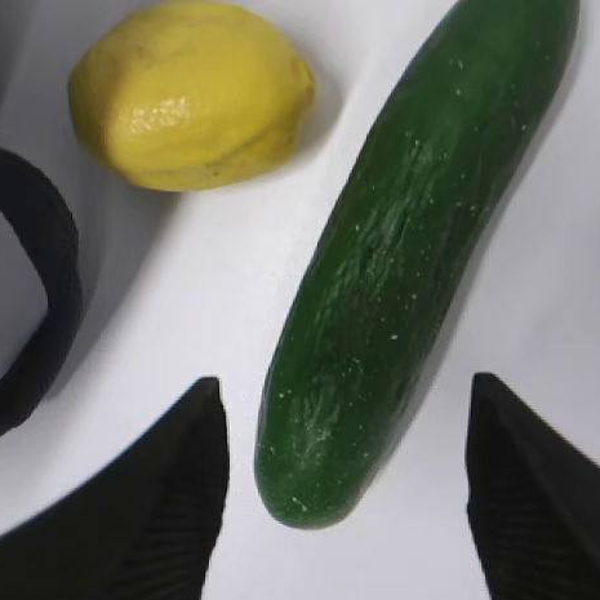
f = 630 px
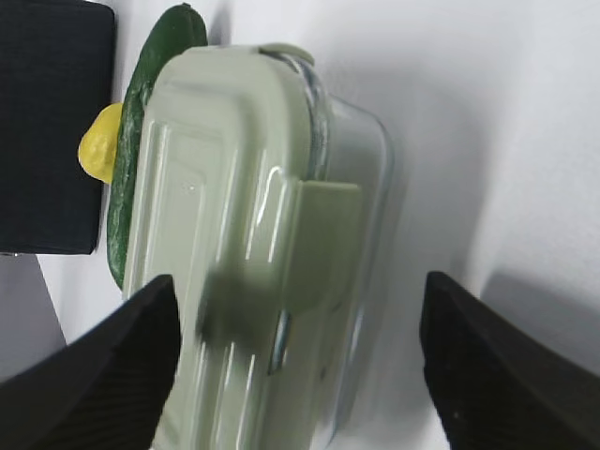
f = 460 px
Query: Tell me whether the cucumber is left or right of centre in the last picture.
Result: left
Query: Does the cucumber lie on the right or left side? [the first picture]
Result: right
